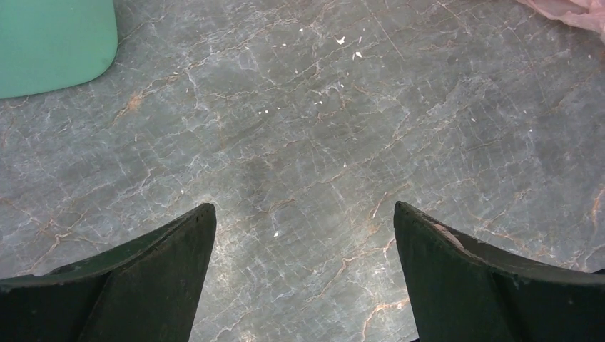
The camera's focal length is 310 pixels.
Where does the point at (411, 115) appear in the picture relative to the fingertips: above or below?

Above.

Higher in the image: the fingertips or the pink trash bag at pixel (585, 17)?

The pink trash bag at pixel (585, 17).

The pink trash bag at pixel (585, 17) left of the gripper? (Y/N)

N.

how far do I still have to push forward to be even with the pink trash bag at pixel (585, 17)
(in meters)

0.285 meters.

